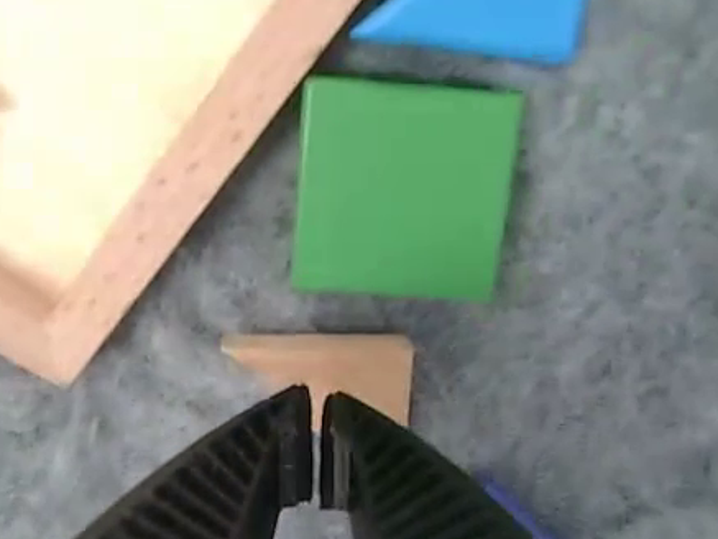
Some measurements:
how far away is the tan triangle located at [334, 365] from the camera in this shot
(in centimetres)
about 13.7 centimetres

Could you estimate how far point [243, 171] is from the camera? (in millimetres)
about 132 millimetres

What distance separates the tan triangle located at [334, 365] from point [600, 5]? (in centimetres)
about 7.7 centimetres

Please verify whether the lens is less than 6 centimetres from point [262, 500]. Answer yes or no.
no

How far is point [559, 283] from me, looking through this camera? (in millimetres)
about 143 millimetres

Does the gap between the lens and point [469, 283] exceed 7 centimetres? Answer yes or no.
yes

